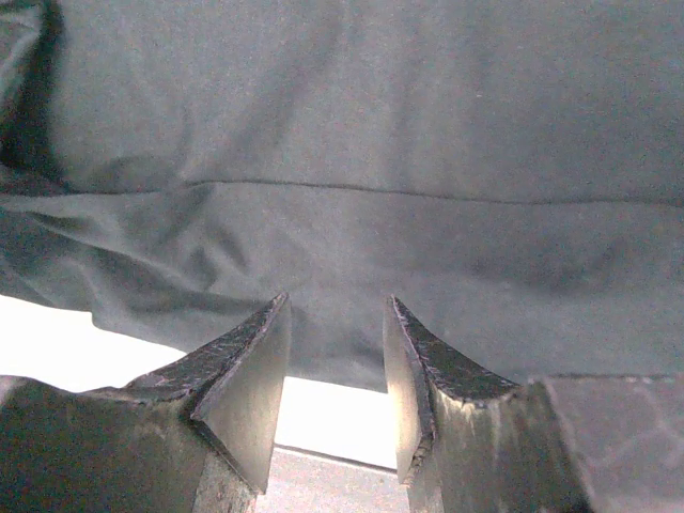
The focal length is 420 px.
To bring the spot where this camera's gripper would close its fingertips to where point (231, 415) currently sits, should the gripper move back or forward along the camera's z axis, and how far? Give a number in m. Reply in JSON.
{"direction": "back", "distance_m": 0.069}

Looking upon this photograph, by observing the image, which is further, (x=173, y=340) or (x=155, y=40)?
(x=173, y=340)

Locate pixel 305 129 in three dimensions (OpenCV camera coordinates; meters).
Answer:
(-0.021, -0.056, 0.190)

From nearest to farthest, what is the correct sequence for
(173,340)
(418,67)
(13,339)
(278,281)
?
1. (418,67)
2. (278,281)
3. (173,340)
4. (13,339)

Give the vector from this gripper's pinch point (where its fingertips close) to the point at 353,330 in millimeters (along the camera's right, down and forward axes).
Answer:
(7, 23, 81)

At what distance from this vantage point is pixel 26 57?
19.7 cm

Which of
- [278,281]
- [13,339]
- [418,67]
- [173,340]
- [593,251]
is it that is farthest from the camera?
[13,339]

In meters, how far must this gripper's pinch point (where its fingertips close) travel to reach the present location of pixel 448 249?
0.078

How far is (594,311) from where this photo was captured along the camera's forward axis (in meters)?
0.204

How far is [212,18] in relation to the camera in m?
0.175

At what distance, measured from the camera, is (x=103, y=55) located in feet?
0.626

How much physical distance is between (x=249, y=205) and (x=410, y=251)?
8.3 cm

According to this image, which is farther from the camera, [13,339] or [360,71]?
[13,339]

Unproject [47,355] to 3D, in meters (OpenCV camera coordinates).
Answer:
(-0.203, 0.068, 0.278)

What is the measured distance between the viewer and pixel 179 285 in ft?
0.777

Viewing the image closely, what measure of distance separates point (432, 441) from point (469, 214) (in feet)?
0.483

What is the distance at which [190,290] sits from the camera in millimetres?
237

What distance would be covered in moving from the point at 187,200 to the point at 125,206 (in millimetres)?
37

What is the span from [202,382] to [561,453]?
61 millimetres

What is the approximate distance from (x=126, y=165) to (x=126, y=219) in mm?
31

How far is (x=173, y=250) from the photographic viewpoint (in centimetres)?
22.8

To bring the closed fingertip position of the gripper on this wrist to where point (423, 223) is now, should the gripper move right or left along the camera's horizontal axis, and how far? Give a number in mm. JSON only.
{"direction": "right", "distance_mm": 40}

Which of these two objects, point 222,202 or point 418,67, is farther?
point 222,202

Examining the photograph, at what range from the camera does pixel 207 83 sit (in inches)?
7.41

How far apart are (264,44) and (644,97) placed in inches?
6.10

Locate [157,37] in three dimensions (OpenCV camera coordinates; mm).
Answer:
(-85, -96, 183)

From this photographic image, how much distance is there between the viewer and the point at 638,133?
0.554ft
